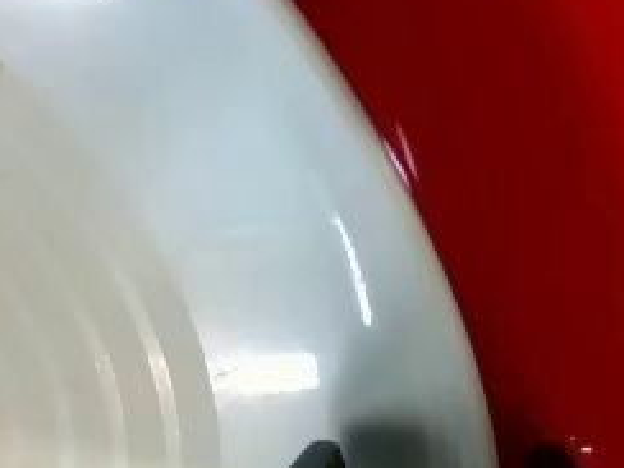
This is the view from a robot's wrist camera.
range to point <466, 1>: 82 millimetres.
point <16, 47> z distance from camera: 98 millimetres.
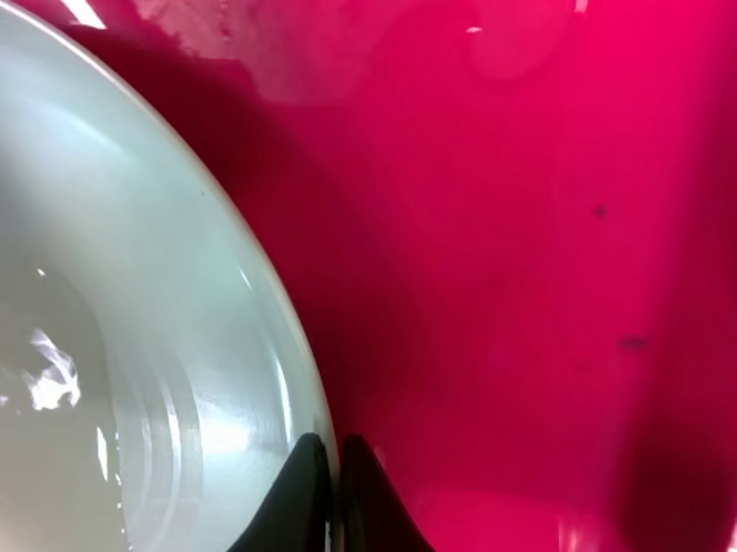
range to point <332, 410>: 100 millimetres.
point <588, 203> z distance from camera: 84 millimetres.
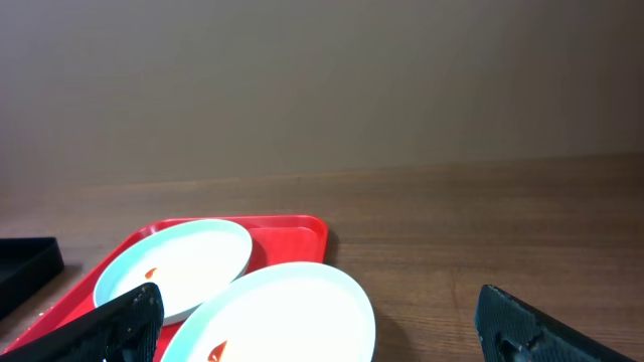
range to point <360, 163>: 622 millimetres.
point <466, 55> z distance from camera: 519 millimetres.
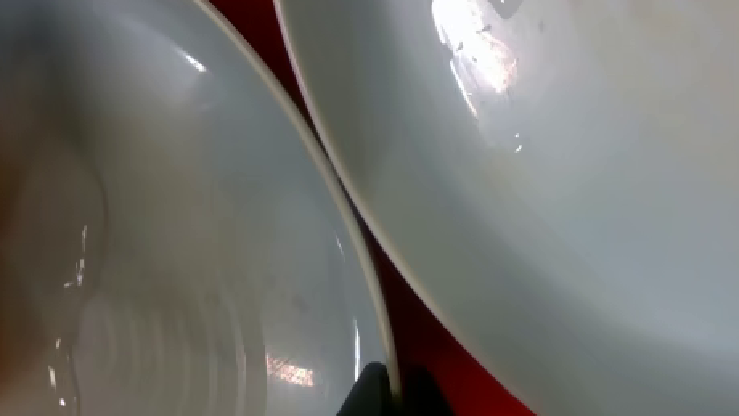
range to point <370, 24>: 96 millimetres.
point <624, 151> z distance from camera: 84 millimetres.
